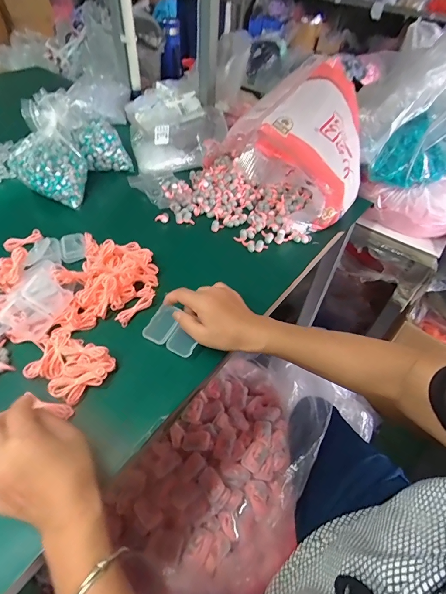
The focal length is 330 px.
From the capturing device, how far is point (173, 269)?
26.21 inches

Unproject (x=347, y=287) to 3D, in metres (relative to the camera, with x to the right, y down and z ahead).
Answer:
(0.481, -0.036, 1.292)

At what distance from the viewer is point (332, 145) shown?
592 millimetres

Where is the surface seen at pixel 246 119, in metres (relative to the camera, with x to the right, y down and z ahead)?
(0.044, -0.335, 0.628)

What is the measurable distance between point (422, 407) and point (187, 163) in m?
0.63

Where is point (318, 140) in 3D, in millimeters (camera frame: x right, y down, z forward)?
(170, -279, 593)

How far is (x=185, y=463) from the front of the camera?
0.65 m

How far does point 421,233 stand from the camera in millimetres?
752

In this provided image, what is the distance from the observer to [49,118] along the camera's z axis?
635 millimetres

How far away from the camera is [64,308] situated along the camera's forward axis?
44.7 centimetres

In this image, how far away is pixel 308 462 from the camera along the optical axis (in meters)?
0.53

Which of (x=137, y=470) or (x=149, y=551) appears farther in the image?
(x=137, y=470)

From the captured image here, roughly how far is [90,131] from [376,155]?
592mm

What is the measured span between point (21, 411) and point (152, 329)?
0.18 metres

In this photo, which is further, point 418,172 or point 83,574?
point 418,172

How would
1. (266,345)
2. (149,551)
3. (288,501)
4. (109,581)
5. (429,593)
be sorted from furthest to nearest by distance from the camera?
1. (149,551)
2. (288,501)
3. (266,345)
4. (109,581)
5. (429,593)

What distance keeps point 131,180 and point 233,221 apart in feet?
0.78

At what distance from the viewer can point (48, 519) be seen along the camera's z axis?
0.27 metres

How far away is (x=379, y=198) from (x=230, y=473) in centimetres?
65.6

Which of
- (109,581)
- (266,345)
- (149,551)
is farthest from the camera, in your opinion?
(149,551)

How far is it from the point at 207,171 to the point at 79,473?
59.7 cm

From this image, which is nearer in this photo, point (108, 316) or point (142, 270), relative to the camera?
point (108, 316)

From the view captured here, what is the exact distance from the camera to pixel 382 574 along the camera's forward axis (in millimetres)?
260
